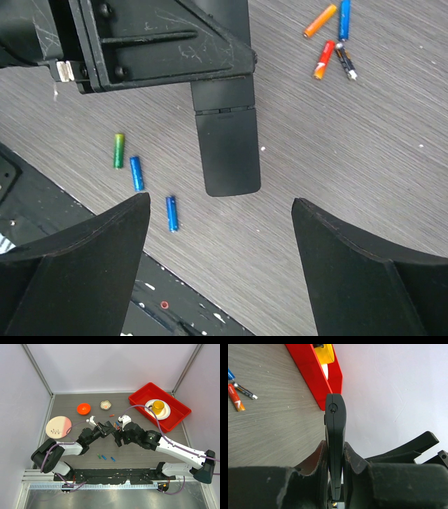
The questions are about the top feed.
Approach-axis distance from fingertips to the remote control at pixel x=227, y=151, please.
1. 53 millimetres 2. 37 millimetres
2. 37 millimetres

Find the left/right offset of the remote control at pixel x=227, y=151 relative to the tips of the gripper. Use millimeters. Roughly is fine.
right: 4 millimetres

